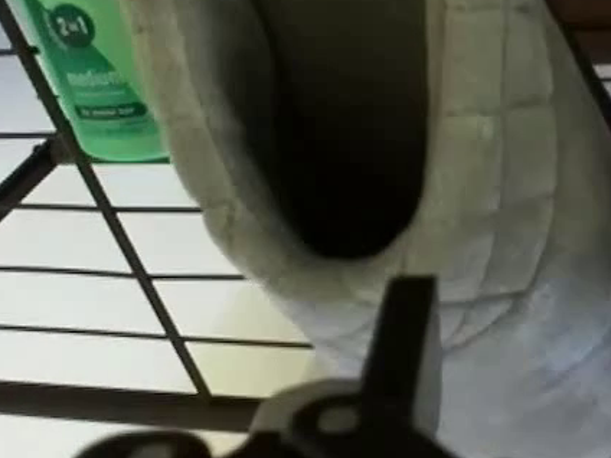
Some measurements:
Tell me the distance from the viewpoint to the surface at (519,94). Measure in metres. 0.20
What's the distance from my viewpoint to the surface at (330,157) (metres)? 0.26
I want to know how far the surface at (506,393) is from the surface at (98,58). Measure in metres. 0.14
am i right that the surface at (229,121) is further from camera than the surface at (98,58) No
